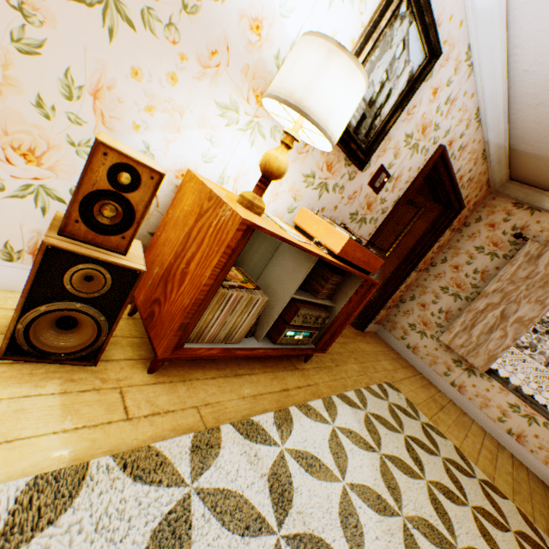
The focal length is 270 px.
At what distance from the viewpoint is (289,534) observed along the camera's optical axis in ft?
3.66

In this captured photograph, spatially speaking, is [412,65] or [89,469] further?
[412,65]

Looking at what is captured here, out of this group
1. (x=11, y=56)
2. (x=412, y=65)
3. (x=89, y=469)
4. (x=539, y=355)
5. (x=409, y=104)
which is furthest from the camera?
(x=539, y=355)

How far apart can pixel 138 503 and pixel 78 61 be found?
1.67m

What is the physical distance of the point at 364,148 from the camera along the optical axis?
2.21m

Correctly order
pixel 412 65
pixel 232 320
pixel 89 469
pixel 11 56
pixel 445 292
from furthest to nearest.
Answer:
1. pixel 445 292
2. pixel 412 65
3. pixel 232 320
4. pixel 11 56
5. pixel 89 469

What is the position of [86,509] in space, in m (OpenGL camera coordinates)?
(-0.59, -0.74, -0.86)

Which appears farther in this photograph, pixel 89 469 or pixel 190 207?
pixel 190 207

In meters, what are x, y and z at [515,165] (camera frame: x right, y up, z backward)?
(3.33, 1.51, -3.80)

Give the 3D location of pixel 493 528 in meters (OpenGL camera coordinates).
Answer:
(1.58, -1.84, -1.98)

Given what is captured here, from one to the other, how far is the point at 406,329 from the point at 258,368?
12.1 ft

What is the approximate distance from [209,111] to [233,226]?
75cm

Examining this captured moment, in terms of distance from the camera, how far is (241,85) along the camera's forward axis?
4.83ft

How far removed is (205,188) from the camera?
4.46 ft

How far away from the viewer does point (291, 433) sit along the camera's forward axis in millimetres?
1622

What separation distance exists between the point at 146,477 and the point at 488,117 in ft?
13.9

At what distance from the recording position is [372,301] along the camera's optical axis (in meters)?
4.43

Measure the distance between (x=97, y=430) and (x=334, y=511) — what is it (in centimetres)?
117

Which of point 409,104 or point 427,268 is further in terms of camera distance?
point 427,268

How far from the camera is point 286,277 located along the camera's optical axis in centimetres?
188

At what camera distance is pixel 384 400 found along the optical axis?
2.79 metres

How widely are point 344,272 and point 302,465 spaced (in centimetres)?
146

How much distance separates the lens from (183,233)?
1413 mm
